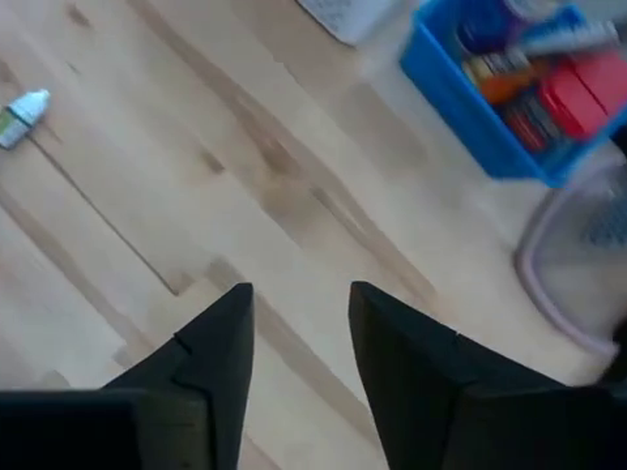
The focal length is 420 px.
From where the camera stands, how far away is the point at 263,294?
0.301 m

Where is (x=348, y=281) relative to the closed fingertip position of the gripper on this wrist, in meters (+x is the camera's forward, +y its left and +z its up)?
(0.208, -0.025, -0.016)

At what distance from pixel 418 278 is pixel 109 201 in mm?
232

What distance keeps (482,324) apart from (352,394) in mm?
116

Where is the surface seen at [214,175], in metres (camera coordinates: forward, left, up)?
(0.301, 0.071, 0.043)

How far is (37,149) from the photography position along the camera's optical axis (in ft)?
0.892

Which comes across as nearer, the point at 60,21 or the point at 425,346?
the point at 425,346

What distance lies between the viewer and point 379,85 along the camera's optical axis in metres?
0.343

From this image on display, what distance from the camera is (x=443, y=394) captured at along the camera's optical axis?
0.209 feet

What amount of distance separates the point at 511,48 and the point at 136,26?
26.7 cm

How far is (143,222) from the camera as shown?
28.5 centimetres

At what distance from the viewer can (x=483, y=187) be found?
35.6cm

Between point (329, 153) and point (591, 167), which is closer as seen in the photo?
point (329, 153)

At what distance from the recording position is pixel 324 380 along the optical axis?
304mm

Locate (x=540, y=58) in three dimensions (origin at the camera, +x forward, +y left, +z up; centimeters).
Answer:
(29.4, -14.9, 11.7)

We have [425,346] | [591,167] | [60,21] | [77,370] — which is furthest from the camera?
[591,167]

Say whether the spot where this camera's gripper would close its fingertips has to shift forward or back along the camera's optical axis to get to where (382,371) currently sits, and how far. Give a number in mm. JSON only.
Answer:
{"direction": "back", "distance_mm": 23}

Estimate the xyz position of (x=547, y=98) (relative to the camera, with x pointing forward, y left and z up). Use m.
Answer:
(0.282, -0.147, 0.086)

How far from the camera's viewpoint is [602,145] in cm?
38.6

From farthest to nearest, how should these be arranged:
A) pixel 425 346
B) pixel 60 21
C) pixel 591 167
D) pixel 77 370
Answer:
pixel 591 167 > pixel 60 21 > pixel 77 370 > pixel 425 346

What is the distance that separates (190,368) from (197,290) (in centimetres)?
23.6

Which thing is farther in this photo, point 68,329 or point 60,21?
point 60,21

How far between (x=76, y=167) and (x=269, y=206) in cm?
13.7

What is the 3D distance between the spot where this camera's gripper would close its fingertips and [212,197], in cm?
20.7

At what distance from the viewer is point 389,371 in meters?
0.082

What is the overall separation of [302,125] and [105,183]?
14.9 cm

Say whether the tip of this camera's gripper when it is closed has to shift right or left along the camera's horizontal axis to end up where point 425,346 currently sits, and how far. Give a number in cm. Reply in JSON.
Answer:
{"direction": "right", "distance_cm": 1.9}
